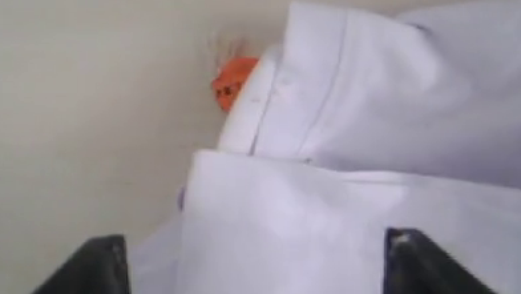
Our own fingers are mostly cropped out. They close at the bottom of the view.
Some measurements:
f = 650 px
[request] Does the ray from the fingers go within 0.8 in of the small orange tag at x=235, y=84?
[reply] yes
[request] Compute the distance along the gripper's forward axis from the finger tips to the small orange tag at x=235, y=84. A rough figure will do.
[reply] approx. 5 in
